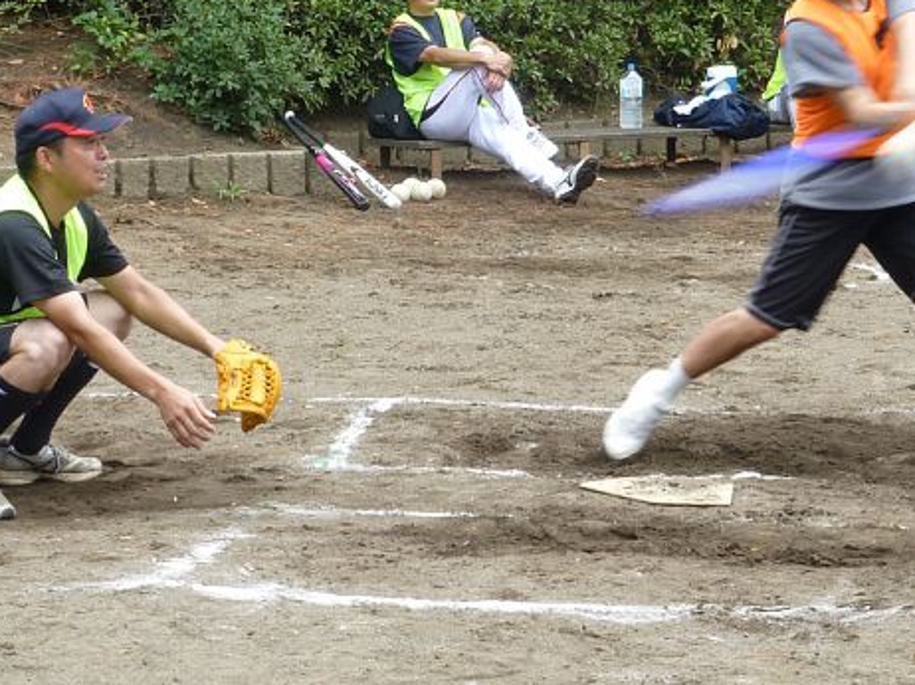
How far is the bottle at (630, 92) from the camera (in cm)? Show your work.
Edges: (631, 62), (630, 130)
Physical size ~ 32.8 cm
Apparent size = sqrt((631 - 630)**2 + (130 - 62)**2) = 68 px
Focal length ~ 3610 px
Depth = focal length * physical size / apparent size = 3610 * 32.8 / 68 = 1741.3 cm
